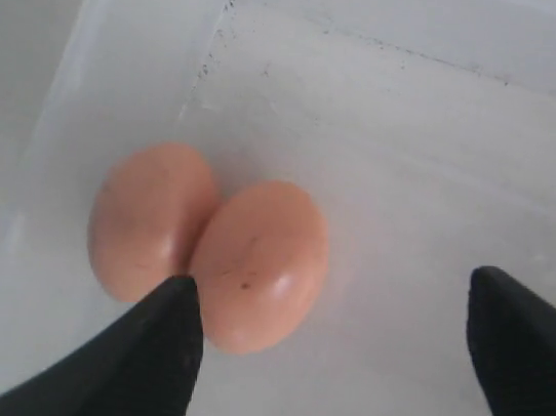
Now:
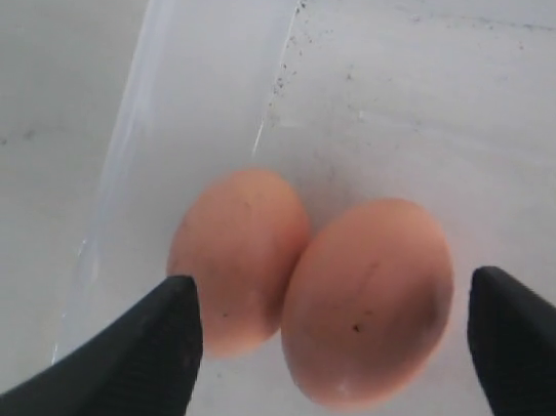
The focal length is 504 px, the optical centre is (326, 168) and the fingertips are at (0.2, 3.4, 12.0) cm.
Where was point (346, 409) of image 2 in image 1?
[239, 351]
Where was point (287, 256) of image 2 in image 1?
[197, 221]
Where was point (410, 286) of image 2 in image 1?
[291, 255]
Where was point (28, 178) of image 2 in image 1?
out of view
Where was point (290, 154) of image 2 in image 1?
[208, 133]
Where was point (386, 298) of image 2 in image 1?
[272, 264]
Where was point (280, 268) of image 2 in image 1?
[190, 231]
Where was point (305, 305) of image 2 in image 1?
[208, 265]
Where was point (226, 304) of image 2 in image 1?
[142, 258]
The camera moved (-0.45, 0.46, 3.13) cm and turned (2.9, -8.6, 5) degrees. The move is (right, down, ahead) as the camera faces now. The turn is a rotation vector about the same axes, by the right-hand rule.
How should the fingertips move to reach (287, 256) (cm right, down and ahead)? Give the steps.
In image 1: (197, 221)
Lens distortion: small
With the camera's turn undone = (197, 221) rotated by (-2.9, 8.6, -5) degrees = (281, 253)
Shift in x = 281 - 287 = -6 px, too small to triangulate
Depth ≈ 14.2 cm
Right of the camera = (x - centre x) × depth / focal length = (287 - 326) × 14.2 / 504 = -1.1 cm
Down from the camera = (y - centre y) × depth / focal length = (256 - 168) × 14.2 / 504 = 2.5 cm
Offset = (right, down, depth) - fingertips = (-1.1, 2.5, 14.2) - (0.2, 3.4, 12.0) = (-1.3, -0.9, 2.2) cm
If I closed now, would that point be between the fingertips? no
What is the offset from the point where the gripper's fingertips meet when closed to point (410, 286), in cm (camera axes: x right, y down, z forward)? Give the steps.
In image 1: (291, 255)
Lens distortion: small
With the camera's turn undone = (291, 255) rotated by (-2.9, 8.6, -5) degrees = (376, 281)
Shift in x = 376 - 410 = -34 px
Pixels from centre = 376 - 326 = 50 px
Depth = (focal length × move right - pixels from centre × move ahead) / shift = (504 × (-0.45) - 50 × 3.13) / (-34) = (-226.8 - 156.5) / (-34) = -383.3 / (-34) = 11.3 cm
Right of the camera = (x - centre x) × depth / focal length = (410 - 326) × 11.3 / 504 = 1.9 cm
Down from the camera = (y - centre y) × depth / focal length = (286 - 168) × 11.3 / 504 = 2.6 cm
Offset = (right, down, depth) - fingertips = (1.9, 2.6, 11.3) - (0.2, 3.4, 12.0) = (1.7, -0.8, -0.7) cm
If I closed now, would that point be between the fingertips? yes
